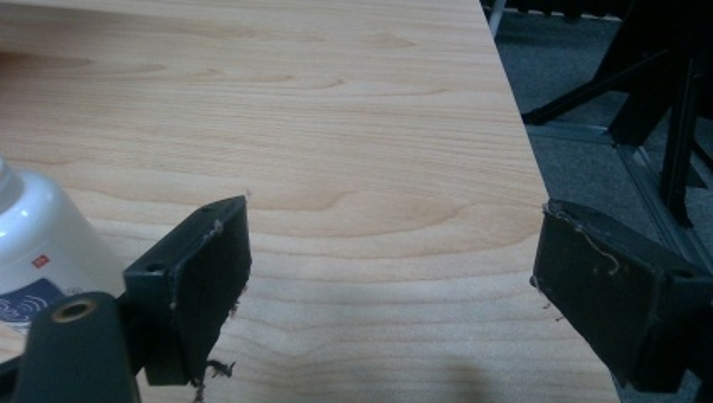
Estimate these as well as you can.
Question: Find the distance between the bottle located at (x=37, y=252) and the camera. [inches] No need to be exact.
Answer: About 3 in from the camera.

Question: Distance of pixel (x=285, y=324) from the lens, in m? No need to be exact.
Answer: I'd say 0.12 m.

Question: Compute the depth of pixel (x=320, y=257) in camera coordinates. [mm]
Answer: It's 141 mm away.

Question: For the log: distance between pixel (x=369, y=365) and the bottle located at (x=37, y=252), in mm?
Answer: That's roughly 94 mm.

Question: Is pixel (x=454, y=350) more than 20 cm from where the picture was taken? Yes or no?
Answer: No.

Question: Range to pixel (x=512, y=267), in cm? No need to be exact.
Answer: Pixel (x=512, y=267) sits about 14 cm away.

